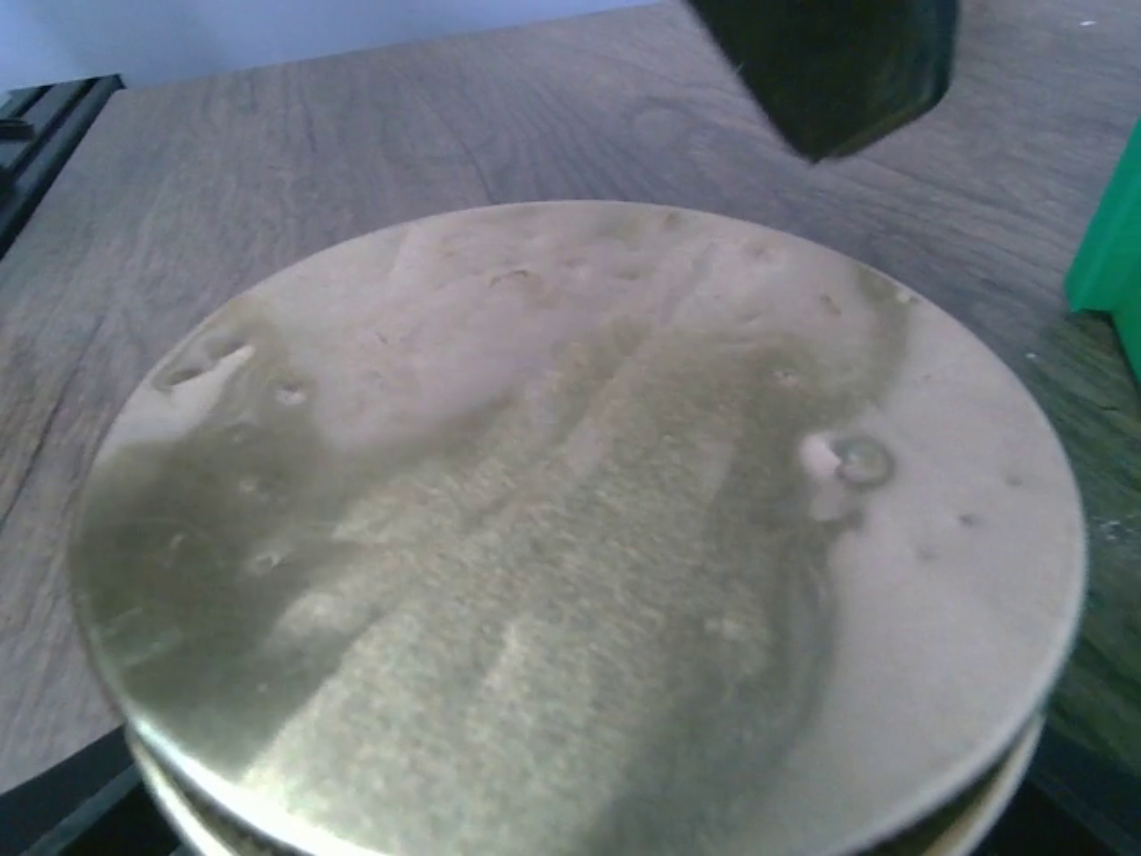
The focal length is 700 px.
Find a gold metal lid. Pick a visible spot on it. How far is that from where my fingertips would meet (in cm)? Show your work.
Where the fingertips would meet: pixel (578, 679), depth: about 9.5 cm
Gold metal lid: pixel (548, 526), depth: about 5.3 cm
Forward = object depth - fingertip depth = 5.3 - 9.5 = -4.2 cm
Right of the fingertips: about -0.3 cm
Down from the fingertips: about -2.7 cm
Total distance = sqrt(forward^2 + right^2 + down^2) = sqrt((-4.2)^2 + (-0.3)^2 + (-2.7)^2) = 5.0 cm
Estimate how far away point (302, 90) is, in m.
0.41
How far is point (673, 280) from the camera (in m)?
0.08
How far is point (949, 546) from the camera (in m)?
0.05
